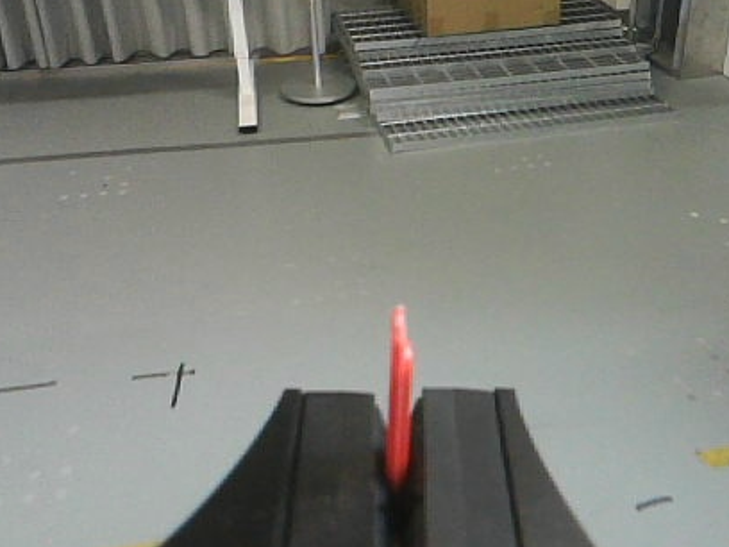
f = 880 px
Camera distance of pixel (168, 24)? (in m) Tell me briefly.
In camera coordinates, pixel (168, 24) has a depth of 3.277 m.

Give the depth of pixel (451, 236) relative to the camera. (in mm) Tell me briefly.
Pixel (451, 236) is at a depth of 2155 mm.

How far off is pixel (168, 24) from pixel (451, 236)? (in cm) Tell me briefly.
A straight line from pixel (451, 236) to pixel (168, 24) would be 168.6 cm long.

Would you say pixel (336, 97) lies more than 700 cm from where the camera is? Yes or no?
No.

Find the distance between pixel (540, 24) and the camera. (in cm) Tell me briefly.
Measured from the camera, pixel (540, 24) is 293.4 cm away.

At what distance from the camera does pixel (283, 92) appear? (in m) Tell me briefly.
The camera sees pixel (283, 92) at a depth of 3.030 m.

